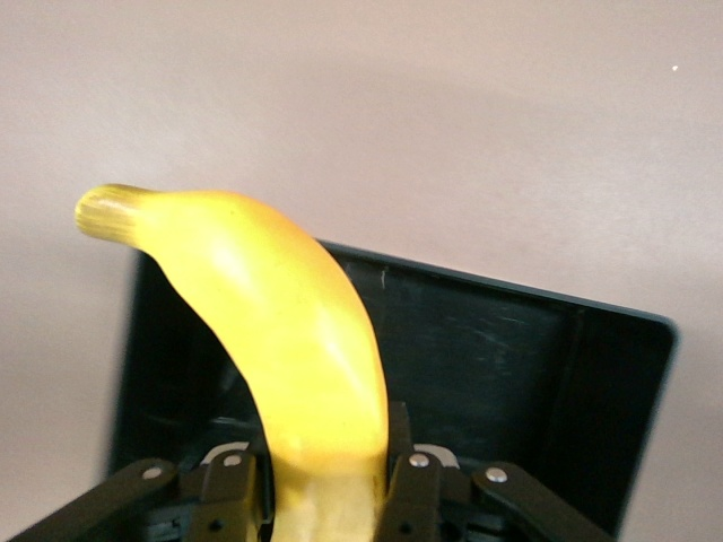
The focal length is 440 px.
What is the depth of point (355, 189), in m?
0.345
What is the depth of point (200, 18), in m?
0.339
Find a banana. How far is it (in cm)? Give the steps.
Location: (284, 340)
Edge pixels: (164, 192), (383, 459)
Size in the image = √((383 - 164)² + (459 - 192)²) = 345 px
Actual size ≈ 9.8 cm
Depth = focal length · actual size / size in the image = 440 · 9.8 / 345 = 12.5 cm
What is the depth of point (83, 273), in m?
0.364
